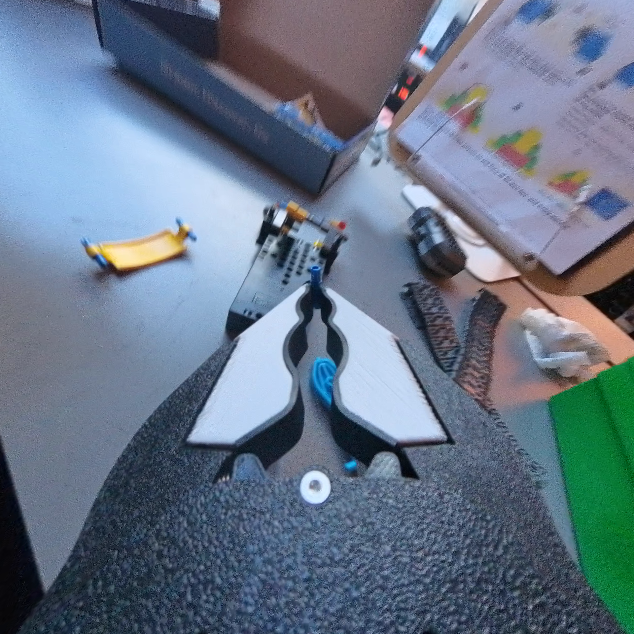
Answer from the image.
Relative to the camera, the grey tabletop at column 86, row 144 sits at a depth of 25 centimeters.
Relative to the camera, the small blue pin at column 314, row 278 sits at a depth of 13 centimeters.
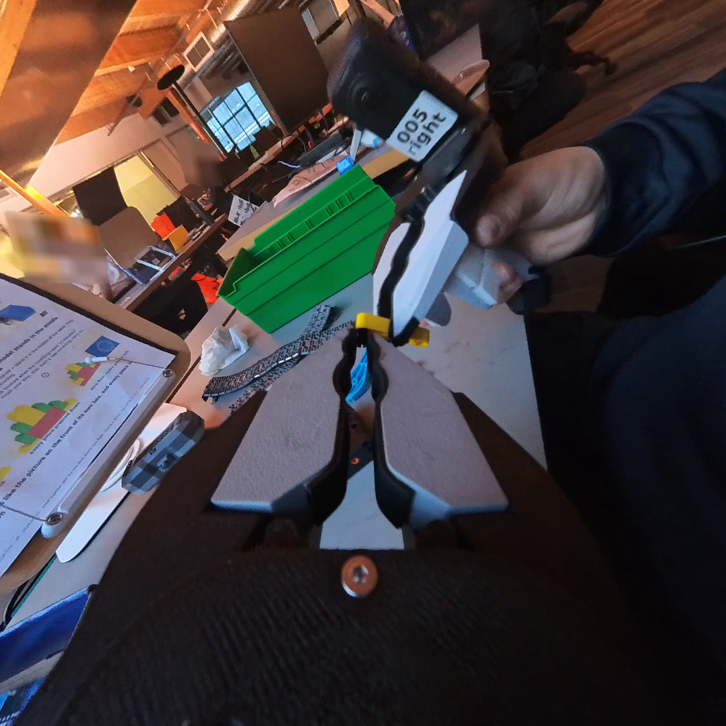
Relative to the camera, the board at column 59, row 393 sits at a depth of 36 centimeters.
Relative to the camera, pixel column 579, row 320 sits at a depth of 32 centimeters.
